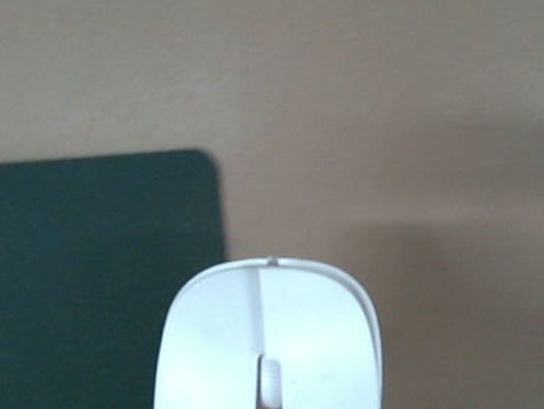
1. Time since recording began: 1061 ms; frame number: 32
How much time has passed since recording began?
1061 ms
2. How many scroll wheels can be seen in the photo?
There is one scroll wheel.
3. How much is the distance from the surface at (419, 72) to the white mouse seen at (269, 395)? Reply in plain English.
The distance separating the surface at (419, 72) and the white mouse seen at (269, 395) is roughly 15 centimeters.
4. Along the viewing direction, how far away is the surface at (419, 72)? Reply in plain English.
The camera depth at the surface at (419, 72) is 23 centimeters.
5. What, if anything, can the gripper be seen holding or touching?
No gripper fingers are visible, so nothing can be seen being held or touched.
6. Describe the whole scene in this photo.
A white computer mouse with a scroll wheel is at the bottom of the view, partly cut off by the edge. Beside it on the left is a dark green, flat item with a rounded corner. Both are on a plain tan-brown surface, and the picture is slightly blurry.
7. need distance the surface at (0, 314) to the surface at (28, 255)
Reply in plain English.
As the crow flies, the surface at (0, 314) to the surface at (28, 255) is 3 centimeters.
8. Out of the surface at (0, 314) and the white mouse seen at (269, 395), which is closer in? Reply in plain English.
Between the white mouse seen at (269, 395) and the surface at (0, 314), the nearer to the camera turns out to be the white mouse seen at (269, 395).
